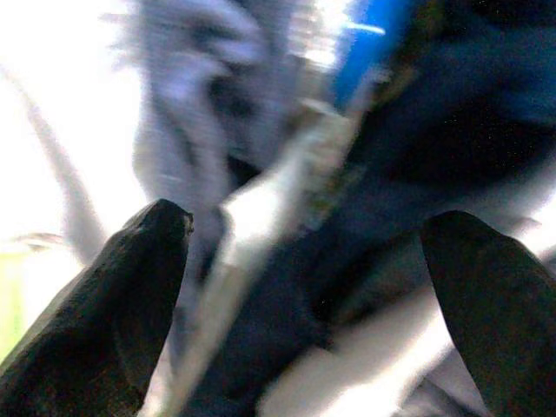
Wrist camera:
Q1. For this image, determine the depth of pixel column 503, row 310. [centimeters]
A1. The z-distance from the camera to pixel column 503, row 310 is 6.7 cm.

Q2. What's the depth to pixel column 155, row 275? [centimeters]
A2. The picture puts pixel column 155, row 275 at a depth of 7.2 cm.

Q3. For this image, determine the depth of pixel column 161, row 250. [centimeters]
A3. Measured from the camera, pixel column 161, row 250 is 7.4 cm away.

